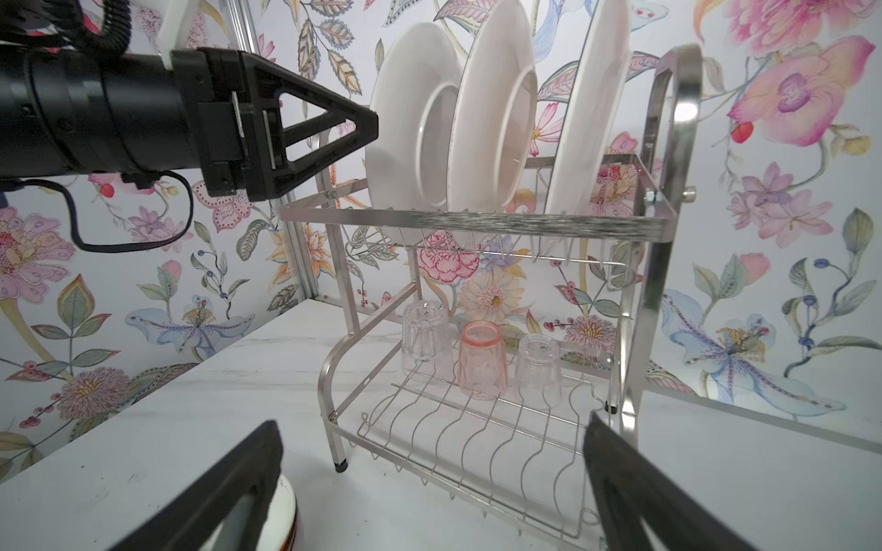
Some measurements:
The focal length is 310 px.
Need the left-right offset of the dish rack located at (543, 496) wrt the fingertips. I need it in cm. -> 13.4 to the right
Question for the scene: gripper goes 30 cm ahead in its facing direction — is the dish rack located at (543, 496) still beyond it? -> No.
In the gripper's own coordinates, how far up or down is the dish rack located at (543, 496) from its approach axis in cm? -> 29.9 down
